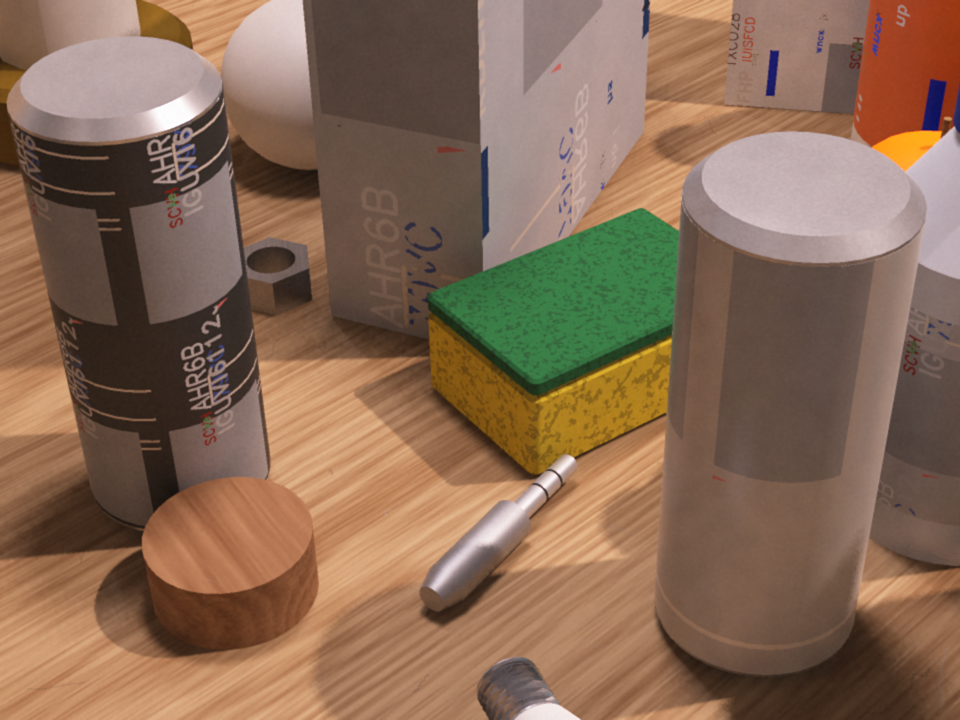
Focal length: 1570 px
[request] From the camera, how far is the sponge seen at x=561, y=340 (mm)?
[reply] 462
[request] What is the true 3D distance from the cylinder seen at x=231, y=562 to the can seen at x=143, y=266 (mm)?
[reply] 81
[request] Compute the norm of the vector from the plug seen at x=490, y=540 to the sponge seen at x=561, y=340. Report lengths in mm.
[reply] 67
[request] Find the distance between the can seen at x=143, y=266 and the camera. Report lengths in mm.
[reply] 393
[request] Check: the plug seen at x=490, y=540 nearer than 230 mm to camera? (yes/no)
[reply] no
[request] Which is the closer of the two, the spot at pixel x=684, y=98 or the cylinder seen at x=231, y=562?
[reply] cylinder seen at x=231, y=562
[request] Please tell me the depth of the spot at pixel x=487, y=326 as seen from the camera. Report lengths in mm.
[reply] 468
